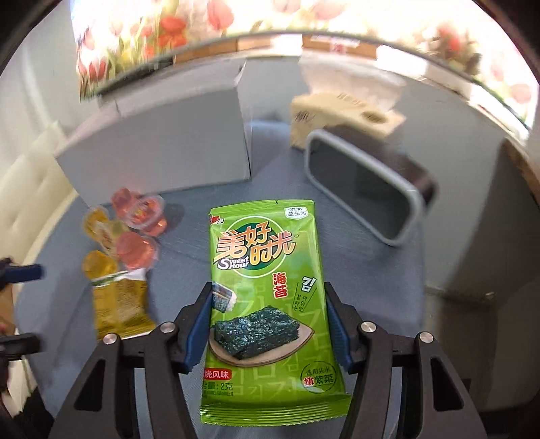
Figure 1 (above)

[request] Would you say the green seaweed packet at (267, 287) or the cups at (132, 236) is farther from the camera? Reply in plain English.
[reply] My answer is the cups.
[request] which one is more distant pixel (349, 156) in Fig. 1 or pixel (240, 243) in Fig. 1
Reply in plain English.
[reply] Pixel (349, 156) in Fig. 1 is further away.
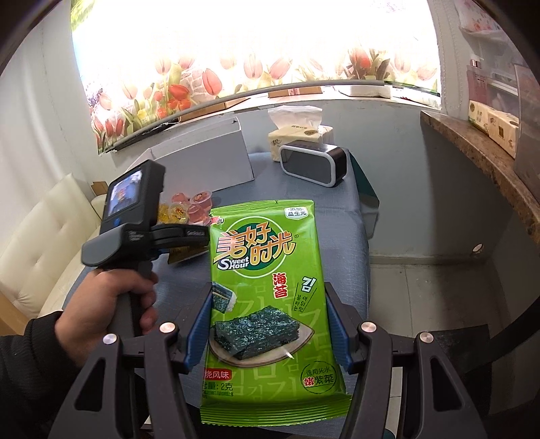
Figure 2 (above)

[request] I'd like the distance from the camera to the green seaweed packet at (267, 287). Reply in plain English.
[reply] Depth: 11 cm.
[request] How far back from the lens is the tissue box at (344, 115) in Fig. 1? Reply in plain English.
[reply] 19 cm or so.
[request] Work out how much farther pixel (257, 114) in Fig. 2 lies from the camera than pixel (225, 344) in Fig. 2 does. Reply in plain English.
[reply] Roughly 50 cm farther from the camera.
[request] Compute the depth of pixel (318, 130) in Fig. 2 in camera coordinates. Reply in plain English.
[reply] Its depth is about 41 cm.
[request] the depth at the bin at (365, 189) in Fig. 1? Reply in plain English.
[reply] Depth: 17 cm.
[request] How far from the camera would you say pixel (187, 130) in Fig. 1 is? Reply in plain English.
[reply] About 19 cm.
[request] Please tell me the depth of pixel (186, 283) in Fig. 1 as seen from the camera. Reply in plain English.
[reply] Maybe 17 cm.
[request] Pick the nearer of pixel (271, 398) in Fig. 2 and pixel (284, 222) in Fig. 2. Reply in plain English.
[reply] Pixel (271, 398) in Fig. 2, by the look of it.
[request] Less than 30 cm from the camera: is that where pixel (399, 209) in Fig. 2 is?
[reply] No.
